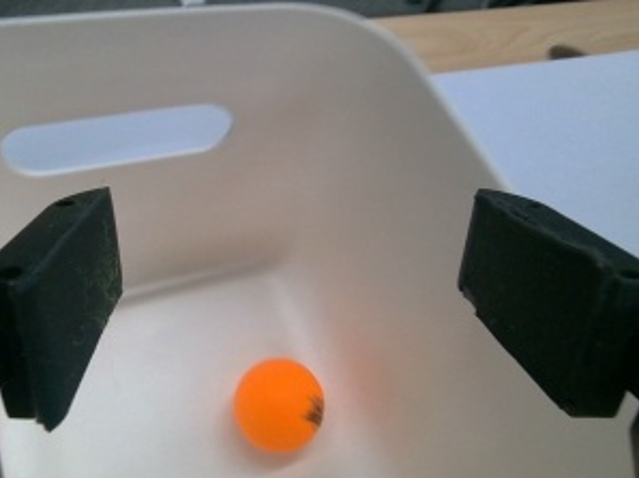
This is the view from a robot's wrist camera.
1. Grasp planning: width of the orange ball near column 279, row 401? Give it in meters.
Something like 0.040 m.
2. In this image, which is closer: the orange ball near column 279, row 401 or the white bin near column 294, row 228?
That would be the orange ball.
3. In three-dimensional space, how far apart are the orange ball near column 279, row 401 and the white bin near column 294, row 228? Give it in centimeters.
They're about 8.6 cm apart.
